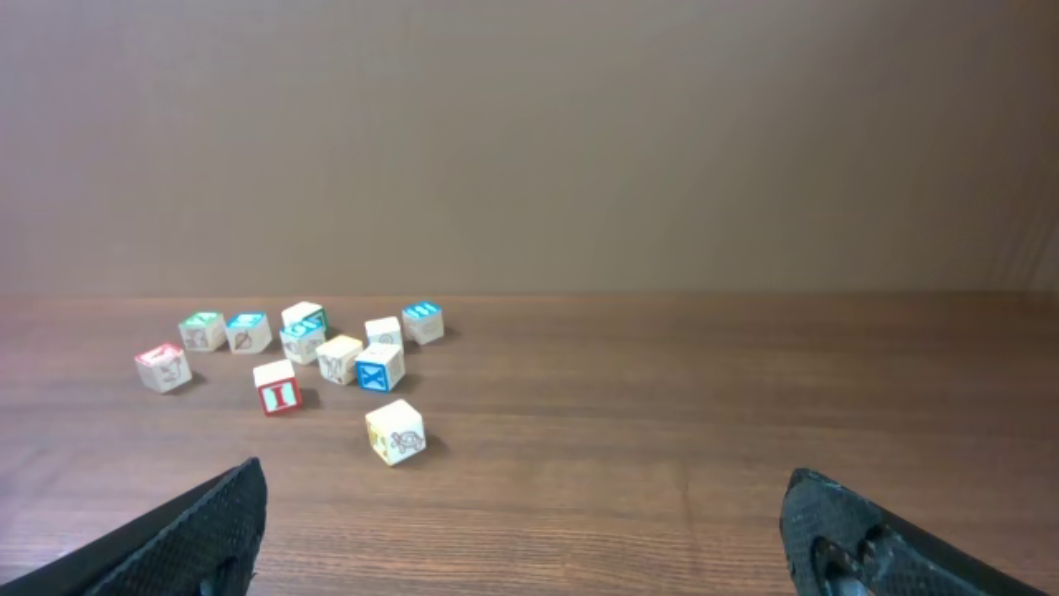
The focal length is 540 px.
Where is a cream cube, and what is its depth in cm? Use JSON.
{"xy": [340, 350], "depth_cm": 47.2}
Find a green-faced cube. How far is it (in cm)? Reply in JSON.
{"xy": [204, 336], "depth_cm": 53.3}
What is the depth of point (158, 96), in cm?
57.5
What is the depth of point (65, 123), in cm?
59.1
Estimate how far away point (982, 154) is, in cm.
55.6
